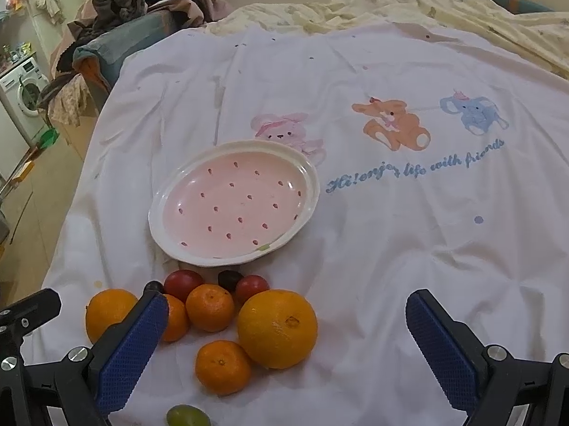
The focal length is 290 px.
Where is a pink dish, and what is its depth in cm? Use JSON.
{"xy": [234, 208], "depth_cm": 34.1}
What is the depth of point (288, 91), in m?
0.503
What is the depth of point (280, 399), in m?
0.180
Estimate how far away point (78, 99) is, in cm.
66.1
